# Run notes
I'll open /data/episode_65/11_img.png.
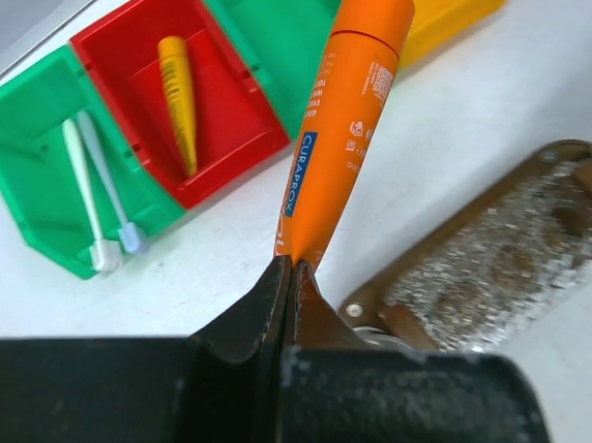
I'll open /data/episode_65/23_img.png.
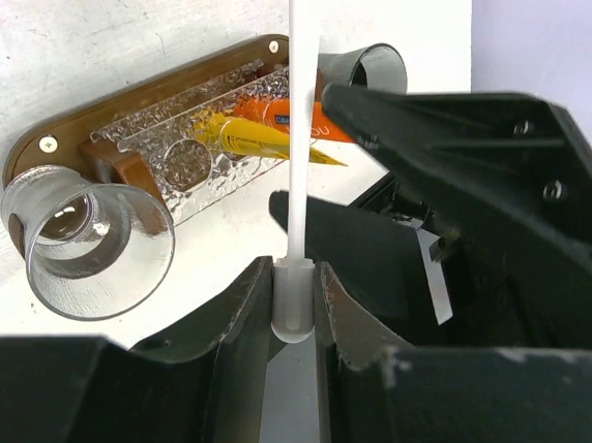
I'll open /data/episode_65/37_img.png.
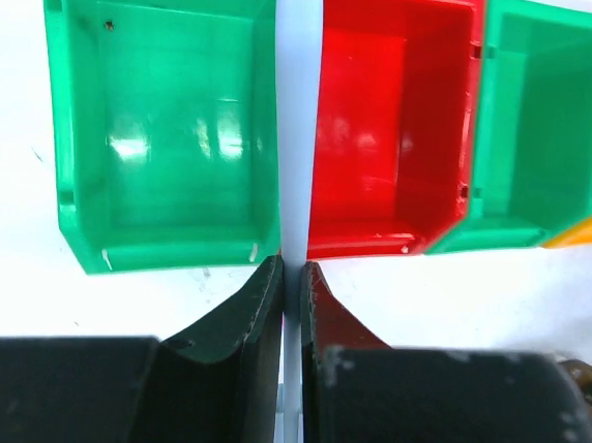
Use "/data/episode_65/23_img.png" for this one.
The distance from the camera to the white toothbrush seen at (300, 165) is fourteen centimetres.
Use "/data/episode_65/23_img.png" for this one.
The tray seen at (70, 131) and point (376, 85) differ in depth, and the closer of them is the tray seen at (70, 131).
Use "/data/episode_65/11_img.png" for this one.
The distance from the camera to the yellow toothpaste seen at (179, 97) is thirty-nine centimetres.
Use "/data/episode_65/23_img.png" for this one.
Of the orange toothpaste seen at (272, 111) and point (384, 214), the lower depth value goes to the orange toothpaste seen at (272, 111).
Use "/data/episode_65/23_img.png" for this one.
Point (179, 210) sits thirty-one centimetres from the camera.
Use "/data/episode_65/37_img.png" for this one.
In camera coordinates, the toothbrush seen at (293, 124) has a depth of eleven centimetres.
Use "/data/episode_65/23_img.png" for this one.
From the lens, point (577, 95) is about sixty-eight centimetres away.
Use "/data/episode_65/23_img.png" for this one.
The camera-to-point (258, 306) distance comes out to ten centimetres.
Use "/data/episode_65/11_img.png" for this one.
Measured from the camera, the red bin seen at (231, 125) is forty-two centimetres away.
